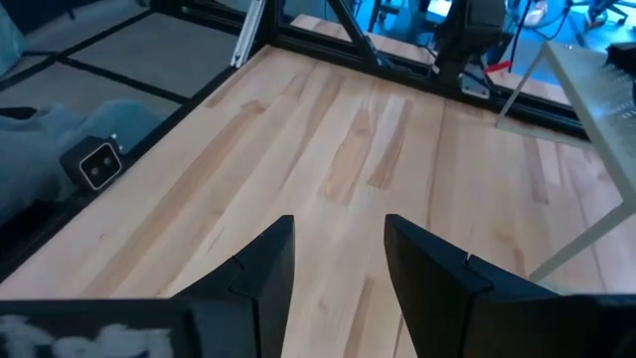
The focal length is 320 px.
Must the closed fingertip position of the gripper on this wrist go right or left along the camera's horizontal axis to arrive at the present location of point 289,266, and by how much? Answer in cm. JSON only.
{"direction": "left", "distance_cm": 1.8}

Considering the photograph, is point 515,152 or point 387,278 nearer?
point 387,278

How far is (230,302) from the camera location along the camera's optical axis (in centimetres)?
5.0

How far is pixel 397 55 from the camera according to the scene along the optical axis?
0.66 metres

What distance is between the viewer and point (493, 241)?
0.40 meters

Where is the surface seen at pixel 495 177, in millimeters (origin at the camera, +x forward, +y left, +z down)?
(477, -266, 1)

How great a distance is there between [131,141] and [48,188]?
4.21 inches

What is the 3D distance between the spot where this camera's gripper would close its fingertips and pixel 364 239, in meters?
0.28

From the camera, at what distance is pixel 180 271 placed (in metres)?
0.32

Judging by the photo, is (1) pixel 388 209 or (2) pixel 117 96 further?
(2) pixel 117 96

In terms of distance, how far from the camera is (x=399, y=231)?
0.09 metres

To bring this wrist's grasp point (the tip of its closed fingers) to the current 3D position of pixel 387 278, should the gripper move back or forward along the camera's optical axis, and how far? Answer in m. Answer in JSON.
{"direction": "forward", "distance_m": 0.238}

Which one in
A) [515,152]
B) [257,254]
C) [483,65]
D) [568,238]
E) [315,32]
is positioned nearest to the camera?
[257,254]

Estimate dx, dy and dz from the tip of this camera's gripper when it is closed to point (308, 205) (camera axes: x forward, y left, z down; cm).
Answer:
(29.2, 2.0, 1.7)

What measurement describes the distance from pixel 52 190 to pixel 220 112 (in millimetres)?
234

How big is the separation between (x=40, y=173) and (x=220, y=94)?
0.864ft

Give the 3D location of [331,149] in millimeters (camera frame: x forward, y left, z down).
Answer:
(474, -22, -40)

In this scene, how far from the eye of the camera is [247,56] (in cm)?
61.9

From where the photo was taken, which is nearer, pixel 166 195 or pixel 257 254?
pixel 257 254

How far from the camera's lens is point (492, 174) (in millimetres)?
482

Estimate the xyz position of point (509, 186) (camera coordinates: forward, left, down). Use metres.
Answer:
(0.468, -0.282, 0.014)

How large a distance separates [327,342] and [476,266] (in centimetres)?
26.5

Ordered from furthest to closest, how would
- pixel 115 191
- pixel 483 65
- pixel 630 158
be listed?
pixel 483 65 → pixel 115 191 → pixel 630 158

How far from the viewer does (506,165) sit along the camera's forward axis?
498mm

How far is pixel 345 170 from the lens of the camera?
0.45m

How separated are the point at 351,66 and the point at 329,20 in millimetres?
209

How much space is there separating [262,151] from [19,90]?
2.08 metres
